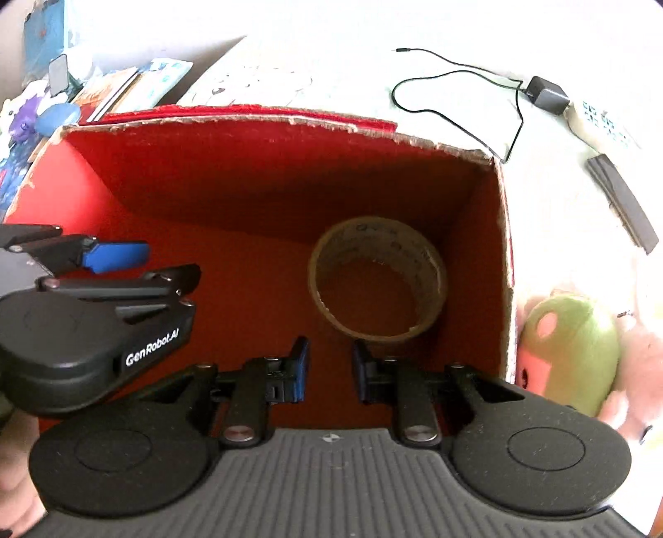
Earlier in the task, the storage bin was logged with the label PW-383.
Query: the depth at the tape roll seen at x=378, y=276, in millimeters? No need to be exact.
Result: 238
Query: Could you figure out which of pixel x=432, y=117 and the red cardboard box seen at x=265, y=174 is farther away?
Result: pixel x=432, y=117
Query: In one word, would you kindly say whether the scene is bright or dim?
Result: Bright
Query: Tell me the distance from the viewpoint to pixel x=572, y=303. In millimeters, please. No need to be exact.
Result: 139
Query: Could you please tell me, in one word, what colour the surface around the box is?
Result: White
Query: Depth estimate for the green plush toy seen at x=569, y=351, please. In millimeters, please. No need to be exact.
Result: 127
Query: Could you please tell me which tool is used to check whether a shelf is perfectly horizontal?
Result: A spirit level
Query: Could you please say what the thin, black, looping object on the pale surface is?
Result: It is a black cable.
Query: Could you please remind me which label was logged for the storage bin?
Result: PW-383
